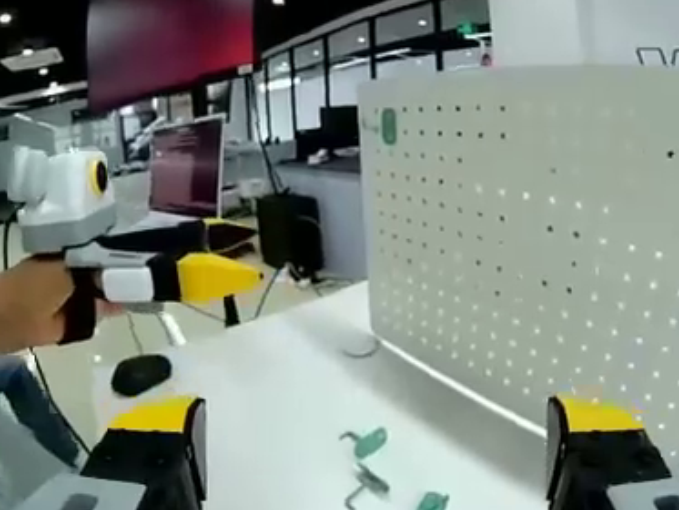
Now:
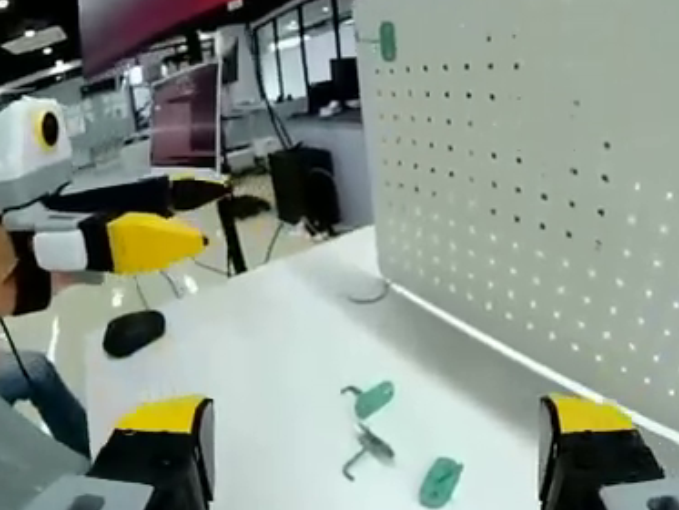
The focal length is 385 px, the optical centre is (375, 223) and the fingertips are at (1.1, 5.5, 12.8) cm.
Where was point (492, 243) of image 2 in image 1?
[475, 311]
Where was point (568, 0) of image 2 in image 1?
[555, 109]
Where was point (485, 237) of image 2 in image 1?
[469, 304]
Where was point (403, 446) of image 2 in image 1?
[397, 481]
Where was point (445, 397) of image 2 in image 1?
[433, 443]
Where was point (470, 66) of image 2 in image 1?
[463, 156]
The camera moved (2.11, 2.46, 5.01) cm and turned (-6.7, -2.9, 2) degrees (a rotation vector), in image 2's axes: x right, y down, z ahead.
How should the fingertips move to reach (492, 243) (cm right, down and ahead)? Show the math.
Same point in image 1: (475, 311)
Lens distortion: too large to triangulate
Depth ≈ 34.8 cm
Right of the camera ≈ 10.9 cm
Down from the camera ≈ 1.9 cm
From the fingertips = (right, down, depth) − fingertips = (10.9, 1.9, 34.8) − (1.1, 5.5, 12.8) = (9.8, -3.6, 22.0) cm
Would closing now pinch that exact spot? no
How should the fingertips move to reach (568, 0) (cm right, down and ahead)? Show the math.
Same point in image 1: (555, 109)
Lens distortion: too large to triangulate
Depth ≈ 21.1 cm
Right of the camera ≈ 13.5 cm
Down from the camera ≈ -15.5 cm
From the fingertips = (right, down, depth) − fingertips = (13.5, -15.5, 21.1) − (1.1, 5.5, 12.8) = (12.4, -21.0, 8.3) cm
Would closing now pinch that exact spot? no
